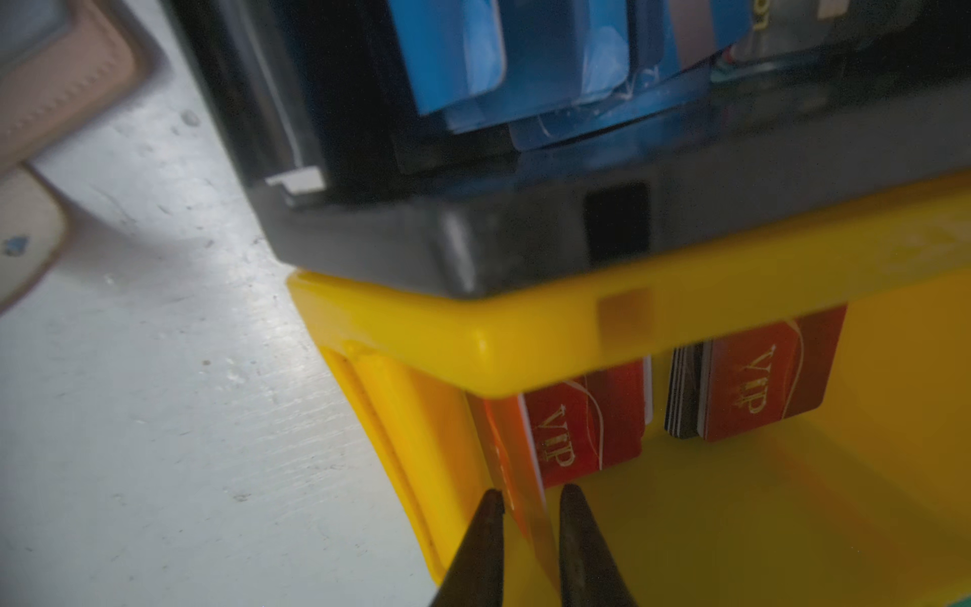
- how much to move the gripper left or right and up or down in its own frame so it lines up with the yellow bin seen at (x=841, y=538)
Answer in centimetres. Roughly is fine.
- Move 11 centimetres to the right and 2 centimetres down.
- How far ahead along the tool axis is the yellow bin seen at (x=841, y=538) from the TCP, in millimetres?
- That'd be 6 millimetres.
